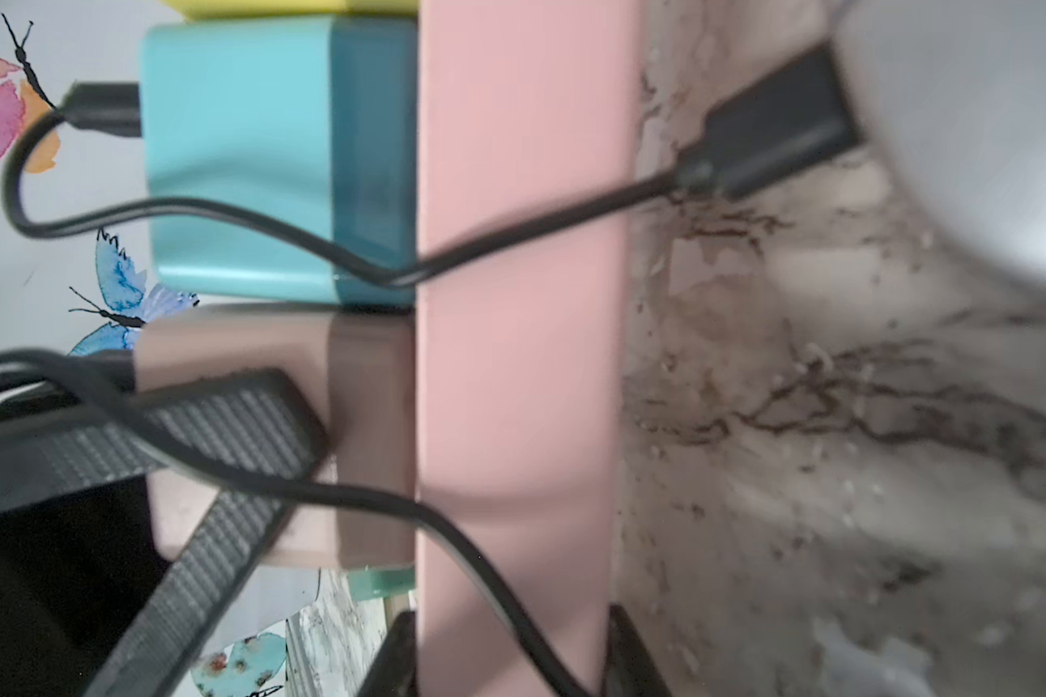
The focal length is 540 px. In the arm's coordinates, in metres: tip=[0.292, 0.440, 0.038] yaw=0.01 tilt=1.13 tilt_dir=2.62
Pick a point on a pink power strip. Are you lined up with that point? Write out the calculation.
Pink power strip: at (522, 102)
Going straight down, the gripper lands at: (637, 602)
Gap right in the image ~ 0.030 m (measured in the arm's xy plane; from this camera angle, the point appears left of the landing spot)
Gap up in the image ~ 0.076 m
Image right, in the arm's axes = (cos(yaw), sin(yaw)) = (cos(0.01), sin(0.01)) = (1.000, 0.010)
Image up, in the arm's axes = (-sin(yaw), cos(yaw)) = (-0.010, 1.000)
Move = gap right * image right + gap up * image up = 0.030 * (1.000, 0.010) + 0.076 * (-0.010, 1.000) = (0.029, 0.076) m
Target = tip + move = (0.292, 0.440) + (0.029, 0.076) = (0.321, 0.516) m
Distance to move = sqrt(0.029**2 + 0.076**2) = 0.081 m
Lined up (within 0.02 m)? 0.081 >= 0.02, so no
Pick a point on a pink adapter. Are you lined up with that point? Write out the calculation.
Pink adapter: at (371, 397)
Going straight down, the gripper lands at: (637, 602)
Gap right in the image ~ -0.002 m
Gap up in the image ~ 0.041 m
Image right, in the arm's axes = (cos(yaw), sin(yaw)) = (cos(0.01), sin(0.01)) = (1.000, 0.010)
Image up, in the arm's axes = (-sin(yaw), cos(yaw)) = (-0.010, 1.000)
Move = gap right * image right + gap up * image up = -0.002 * (1.000, 0.010) + 0.041 * (-0.010, 1.000) = (-0.002, 0.041) m
Target = tip + move = (0.292, 0.440) + (-0.002, 0.041) = (0.290, 0.481) m
Distance to move = sqrt((-0.002)**2 + 0.041**2) = 0.041 m
Lined up (within 0.02 m)? 0.041 >= 0.02, so no
